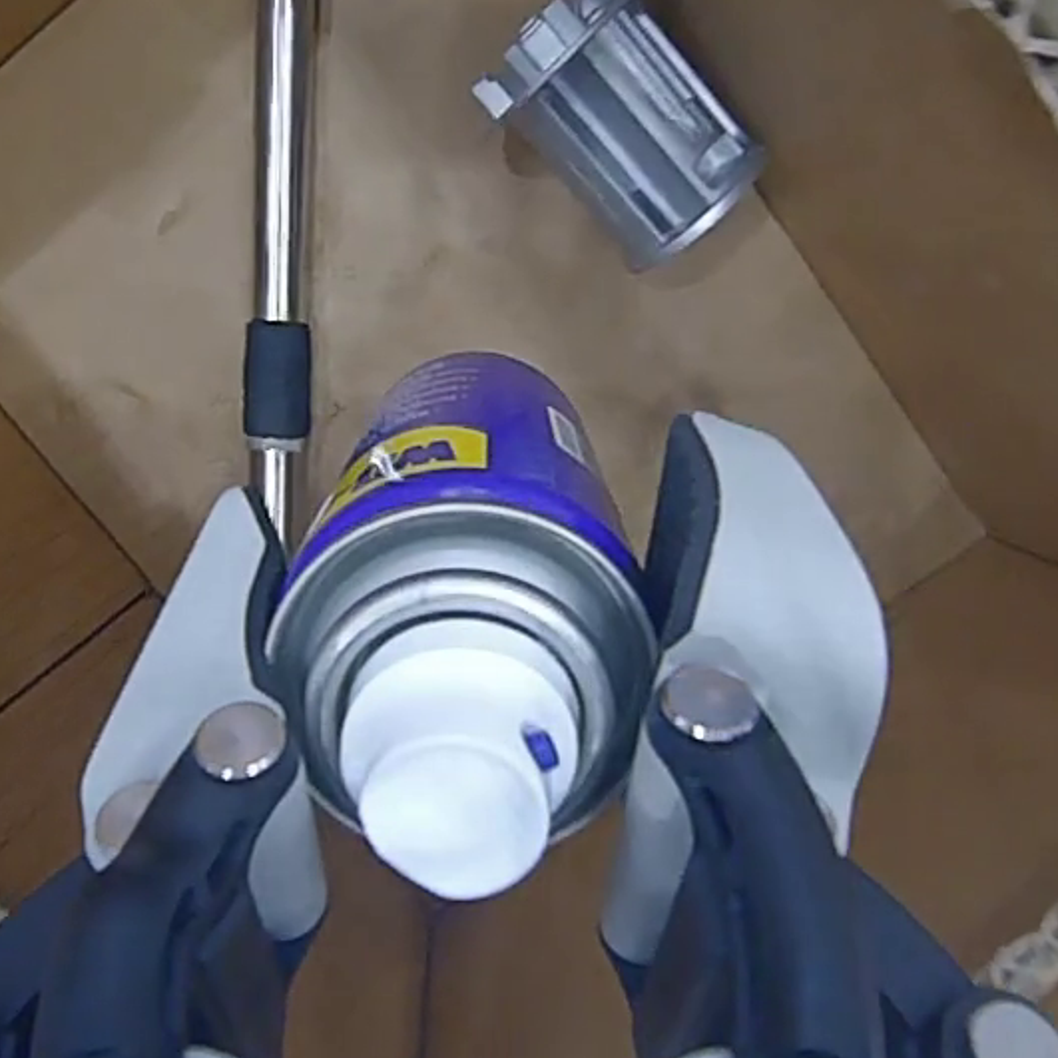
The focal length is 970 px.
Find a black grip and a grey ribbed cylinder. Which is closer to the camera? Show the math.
Black grip: at (277, 381), depth: about 27.1 cm
Grey ribbed cylinder: at (626, 138), depth: about 24.1 cm
Comparison: 24.1 < 27.1
Answer: grey ribbed cylinder
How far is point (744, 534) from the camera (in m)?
0.103
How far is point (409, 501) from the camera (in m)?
0.104
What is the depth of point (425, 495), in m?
0.105
